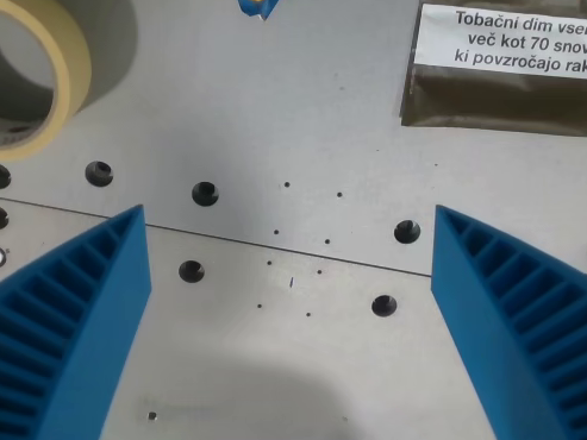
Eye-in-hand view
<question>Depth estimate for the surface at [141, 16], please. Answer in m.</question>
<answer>0.432</answer>
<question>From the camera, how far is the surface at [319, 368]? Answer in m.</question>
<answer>0.541</answer>
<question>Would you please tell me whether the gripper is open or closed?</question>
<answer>The gripper is open, with its two fingers apart.</answer>
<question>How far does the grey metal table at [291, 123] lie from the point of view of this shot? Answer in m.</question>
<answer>0.461</answer>
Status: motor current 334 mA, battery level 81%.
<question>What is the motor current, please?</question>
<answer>334 mA</answer>
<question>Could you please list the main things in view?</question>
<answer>Tape roll, brown pouch, blue gripper fingers, grey surface with holes, small blue object</answer>
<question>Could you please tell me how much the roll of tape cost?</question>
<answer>I can't tell the tape's price from the photo.</answer>
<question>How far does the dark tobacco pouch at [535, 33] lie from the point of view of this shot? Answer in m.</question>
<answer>0.432</answer>
